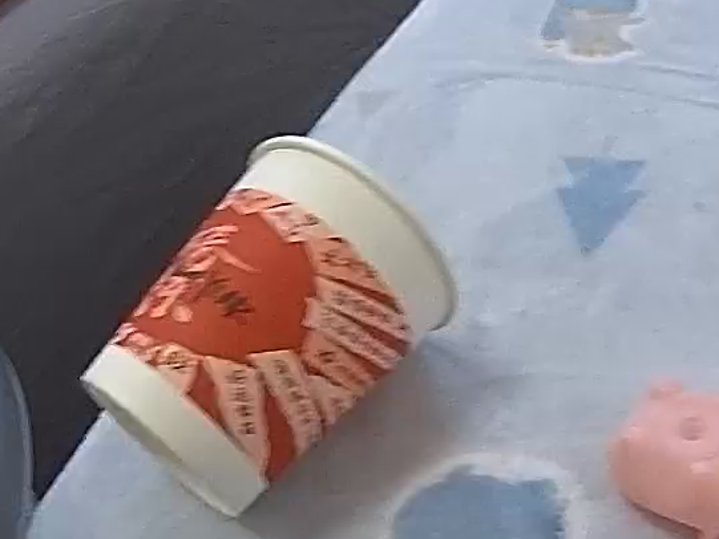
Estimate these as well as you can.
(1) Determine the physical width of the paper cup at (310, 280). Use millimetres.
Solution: Approximately 58 millimetres.
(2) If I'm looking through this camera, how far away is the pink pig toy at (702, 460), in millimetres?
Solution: About 174 millimetres from the camera.
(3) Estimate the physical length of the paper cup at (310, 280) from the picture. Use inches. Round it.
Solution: Probably 3 inches.
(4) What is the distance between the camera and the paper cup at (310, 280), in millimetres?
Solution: The paper cup at (310, 280) sits about 191 millimetres away.
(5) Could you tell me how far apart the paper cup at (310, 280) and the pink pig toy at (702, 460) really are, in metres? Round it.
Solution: ~0.10 metres
